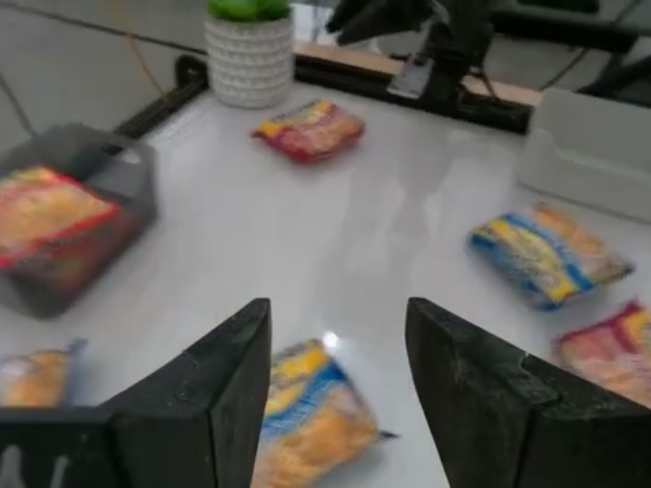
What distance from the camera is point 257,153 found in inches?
23.99

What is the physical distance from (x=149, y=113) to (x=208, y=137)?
9.9cm

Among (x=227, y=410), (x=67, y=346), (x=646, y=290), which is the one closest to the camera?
(x=227, y=410)

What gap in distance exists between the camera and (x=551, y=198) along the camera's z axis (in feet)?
1.90

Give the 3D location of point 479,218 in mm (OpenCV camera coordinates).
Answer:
(185, -30, 542)

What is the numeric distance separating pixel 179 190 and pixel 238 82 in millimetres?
219

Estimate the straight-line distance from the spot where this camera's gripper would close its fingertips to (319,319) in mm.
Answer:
314

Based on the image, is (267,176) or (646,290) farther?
(267,176)

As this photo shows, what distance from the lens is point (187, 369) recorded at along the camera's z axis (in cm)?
6.8

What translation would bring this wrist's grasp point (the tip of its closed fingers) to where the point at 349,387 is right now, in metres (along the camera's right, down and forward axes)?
(0.013, 0.090, 0.230)

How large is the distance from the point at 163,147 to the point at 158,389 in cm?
60.5

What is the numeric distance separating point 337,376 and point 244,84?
19.15 inches

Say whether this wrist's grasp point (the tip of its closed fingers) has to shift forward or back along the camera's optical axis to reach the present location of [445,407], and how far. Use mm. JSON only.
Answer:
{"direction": "back", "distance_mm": 24}

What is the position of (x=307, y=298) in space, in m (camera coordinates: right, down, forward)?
(-0.019, 0.055, 0.436)

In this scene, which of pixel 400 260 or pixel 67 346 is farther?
pixel 400 260

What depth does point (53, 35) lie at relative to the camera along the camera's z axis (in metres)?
3.09

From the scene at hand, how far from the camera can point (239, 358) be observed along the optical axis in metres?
0.07

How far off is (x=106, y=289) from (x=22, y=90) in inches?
109.91

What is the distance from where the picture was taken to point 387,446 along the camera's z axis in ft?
1.11

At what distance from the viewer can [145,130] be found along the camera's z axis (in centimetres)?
62.2

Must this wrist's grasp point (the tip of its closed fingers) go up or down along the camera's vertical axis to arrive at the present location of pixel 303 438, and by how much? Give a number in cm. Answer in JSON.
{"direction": "down", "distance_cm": 11.7}

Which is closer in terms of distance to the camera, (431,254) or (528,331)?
(528,331)

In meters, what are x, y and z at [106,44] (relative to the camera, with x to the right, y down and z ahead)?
(-1.560, -1.423, 3.038)

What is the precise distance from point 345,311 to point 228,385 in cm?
36.9

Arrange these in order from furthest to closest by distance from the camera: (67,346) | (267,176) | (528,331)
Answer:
(267,176) > (528,331) > (67,346)

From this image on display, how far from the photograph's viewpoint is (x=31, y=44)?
2.95 m

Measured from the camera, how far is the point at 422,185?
1.918ft
